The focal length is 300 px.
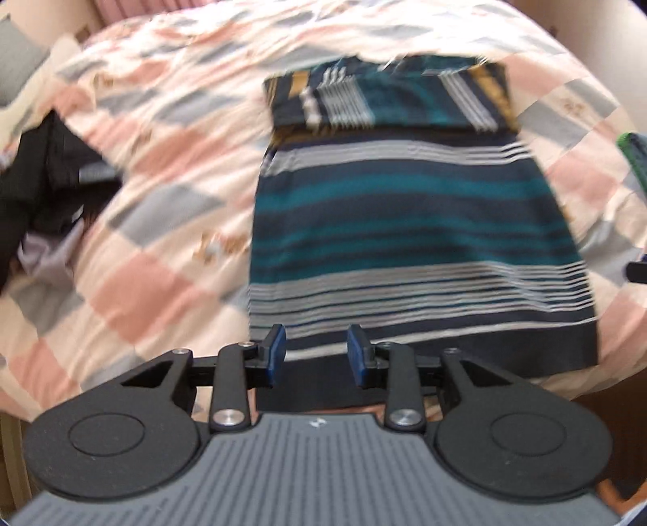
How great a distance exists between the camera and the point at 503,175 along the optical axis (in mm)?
379

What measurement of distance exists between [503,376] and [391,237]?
28.2 cm

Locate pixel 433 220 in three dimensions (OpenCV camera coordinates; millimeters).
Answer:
(139, -47, 347)

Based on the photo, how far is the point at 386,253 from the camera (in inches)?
13.43

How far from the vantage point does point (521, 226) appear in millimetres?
339

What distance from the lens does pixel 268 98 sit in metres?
0.509

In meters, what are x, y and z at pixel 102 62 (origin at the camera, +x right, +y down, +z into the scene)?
(-0.642, -0.581, 0.575)

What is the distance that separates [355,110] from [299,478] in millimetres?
499

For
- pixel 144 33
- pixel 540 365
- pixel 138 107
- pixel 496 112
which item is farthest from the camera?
pixel 144 33

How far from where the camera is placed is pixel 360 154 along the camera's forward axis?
413 mm

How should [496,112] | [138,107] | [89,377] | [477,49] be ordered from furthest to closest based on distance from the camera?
[138,107] → [477,49] → [496,112] → [89,377]

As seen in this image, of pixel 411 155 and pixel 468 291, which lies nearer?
pixel 468 291

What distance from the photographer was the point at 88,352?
1.090ft

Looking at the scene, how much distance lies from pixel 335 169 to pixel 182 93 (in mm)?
447

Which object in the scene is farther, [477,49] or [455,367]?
[477,49]

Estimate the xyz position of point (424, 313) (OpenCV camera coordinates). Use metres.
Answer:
(0.115, 0.060, 0.315)

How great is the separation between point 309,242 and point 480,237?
21.0 centimetres

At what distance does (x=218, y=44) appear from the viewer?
2.212 feet

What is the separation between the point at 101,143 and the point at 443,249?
73.0 cm

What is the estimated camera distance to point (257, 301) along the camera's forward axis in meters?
0.341

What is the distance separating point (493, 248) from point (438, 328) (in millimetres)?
125

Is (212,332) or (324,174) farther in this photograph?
(324,174)

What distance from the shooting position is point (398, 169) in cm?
38.9
